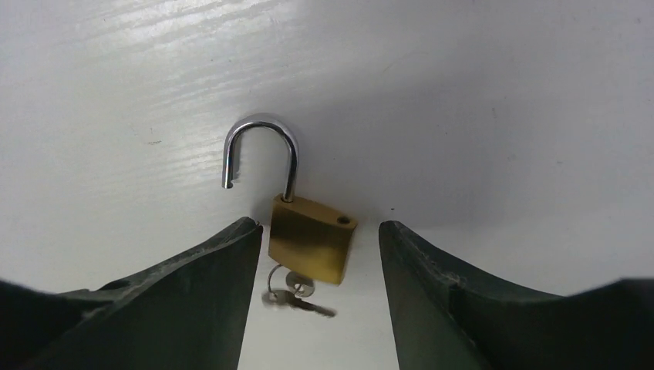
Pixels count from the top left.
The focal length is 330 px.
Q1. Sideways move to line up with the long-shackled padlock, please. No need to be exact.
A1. Left 3 mm.

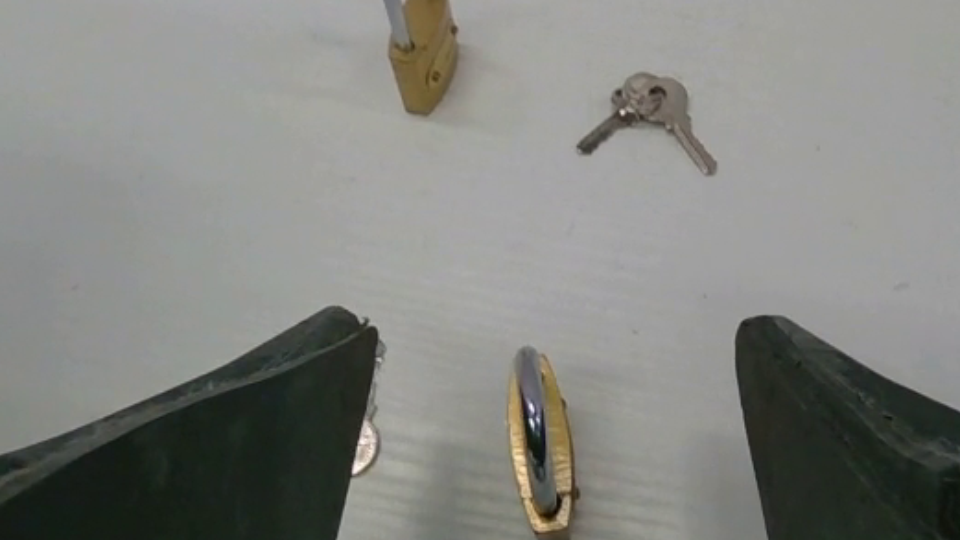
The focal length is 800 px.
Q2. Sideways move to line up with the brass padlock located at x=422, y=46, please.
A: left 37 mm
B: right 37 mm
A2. A

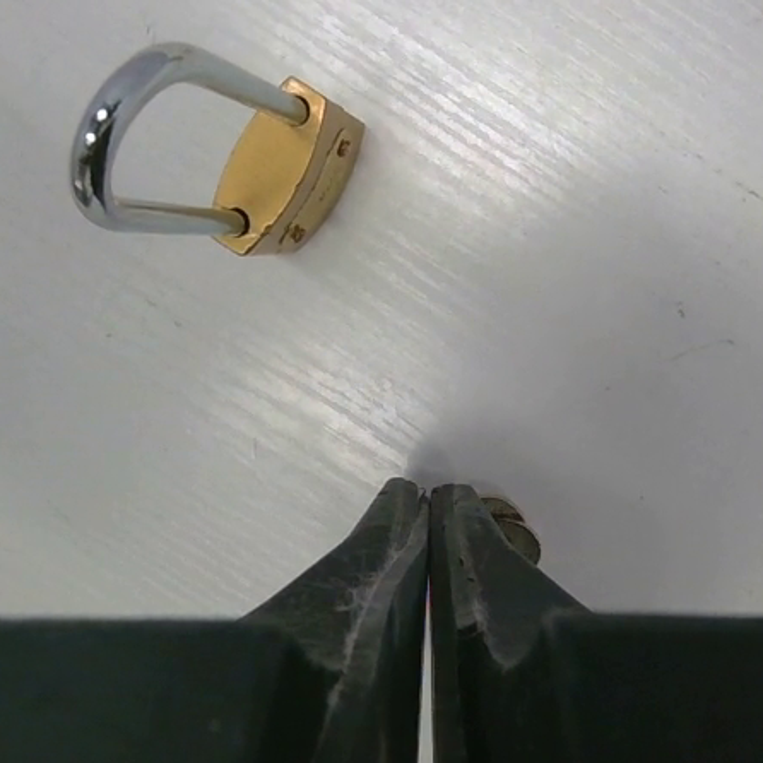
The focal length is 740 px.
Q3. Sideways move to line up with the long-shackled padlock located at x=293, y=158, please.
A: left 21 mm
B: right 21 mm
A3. A

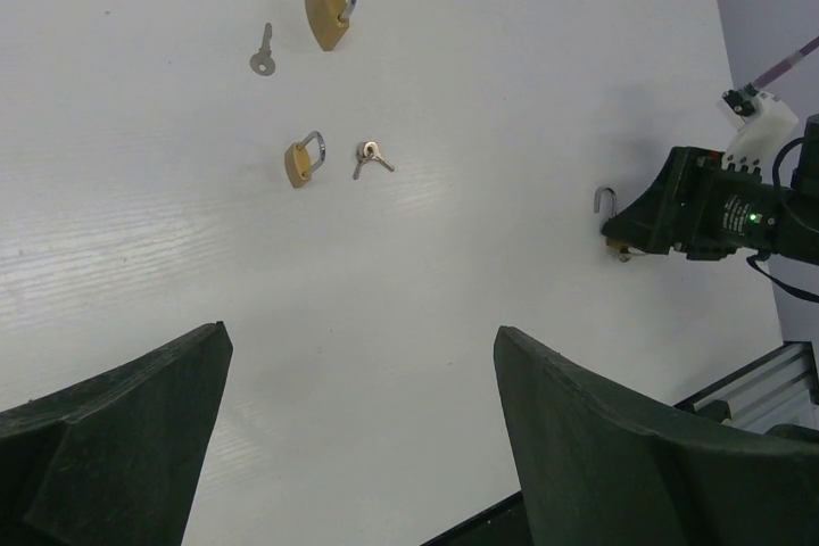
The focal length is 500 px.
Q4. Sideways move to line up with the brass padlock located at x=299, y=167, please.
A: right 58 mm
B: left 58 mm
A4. B

